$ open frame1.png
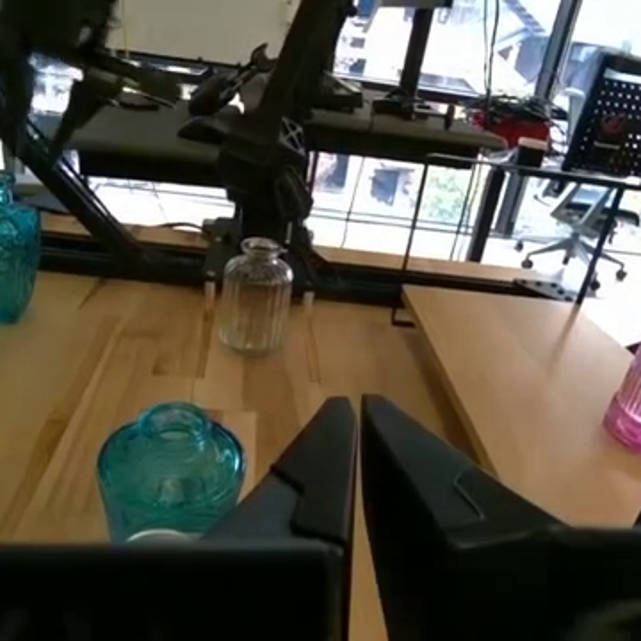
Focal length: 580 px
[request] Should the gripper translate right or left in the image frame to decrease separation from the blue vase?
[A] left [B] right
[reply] A
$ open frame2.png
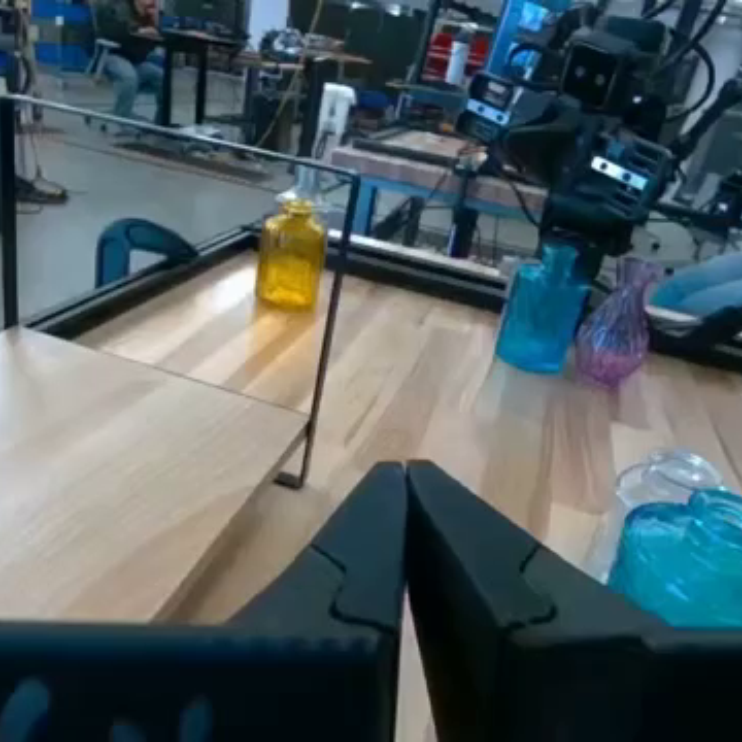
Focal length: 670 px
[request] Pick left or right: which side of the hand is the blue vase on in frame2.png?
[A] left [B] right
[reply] B
